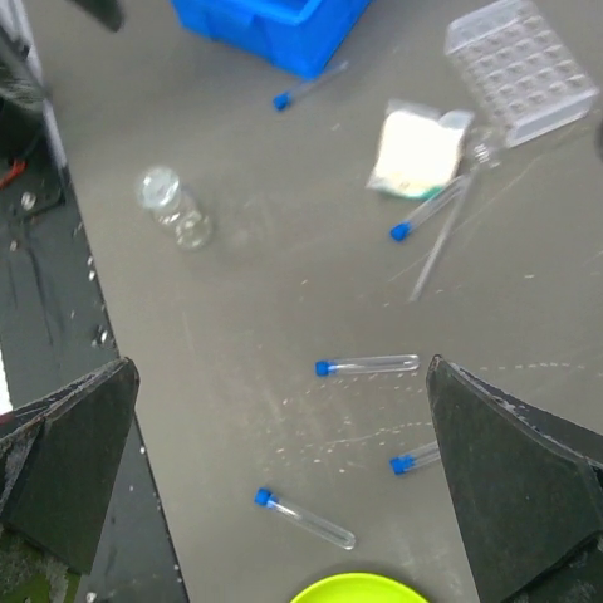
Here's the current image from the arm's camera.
gripper left or right of the blue cap @ <401, 231>?
=> left
in this photo, which way does the blue bin @ <295, 34> have to slide to end up at the blue cap @ <401, 231>: right or left?
=> right
Assuming the blue cap @ <401, 231> stays put, should the blue bin @ <295, 34> be carried down or up in the picture to reach it?
=> down
